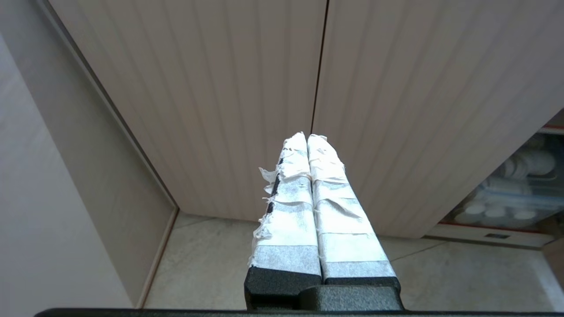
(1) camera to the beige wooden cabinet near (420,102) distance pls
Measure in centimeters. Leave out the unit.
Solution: 50.6
